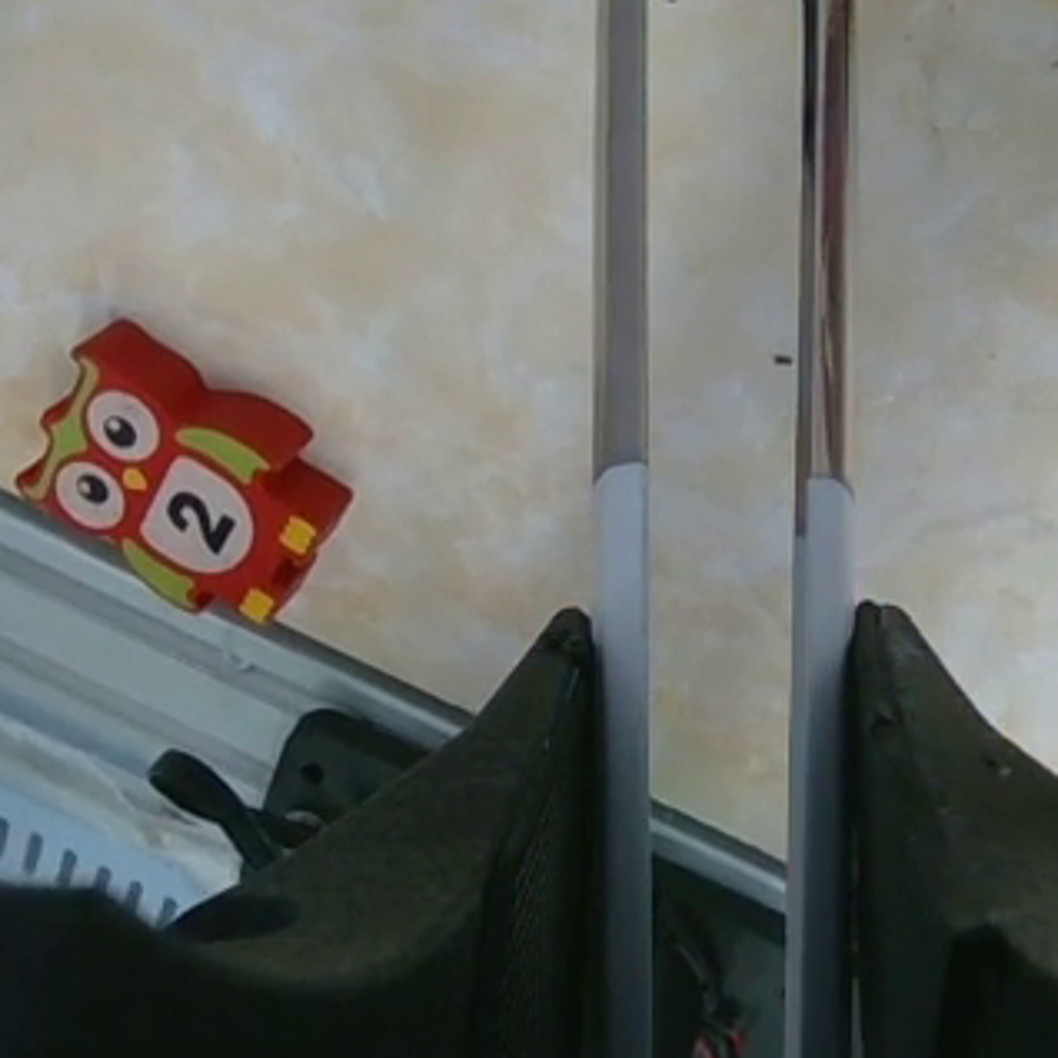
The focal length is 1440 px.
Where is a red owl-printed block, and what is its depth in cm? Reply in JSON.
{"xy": [174, 474], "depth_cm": 33.4}
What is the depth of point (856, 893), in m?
0.119
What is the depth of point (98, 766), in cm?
39.6
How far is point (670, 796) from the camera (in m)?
0.373
